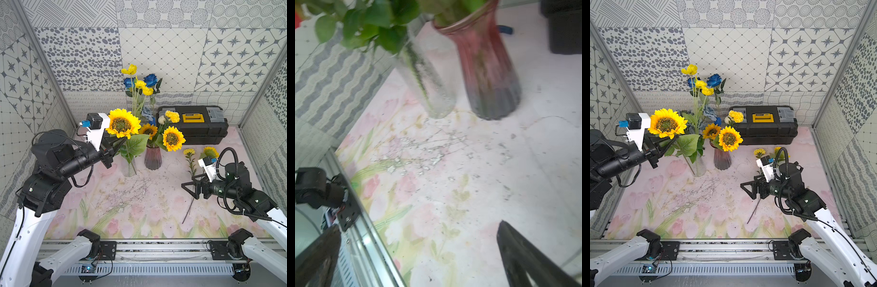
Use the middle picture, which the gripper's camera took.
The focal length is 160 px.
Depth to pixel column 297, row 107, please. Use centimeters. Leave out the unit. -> 53.8
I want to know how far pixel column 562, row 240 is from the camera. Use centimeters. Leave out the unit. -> 24.8
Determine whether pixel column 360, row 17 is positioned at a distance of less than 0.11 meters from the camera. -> No
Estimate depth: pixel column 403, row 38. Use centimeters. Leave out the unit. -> 25.6
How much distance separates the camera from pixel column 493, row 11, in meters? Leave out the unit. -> 0.211
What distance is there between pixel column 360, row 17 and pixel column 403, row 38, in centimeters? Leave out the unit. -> 7.1
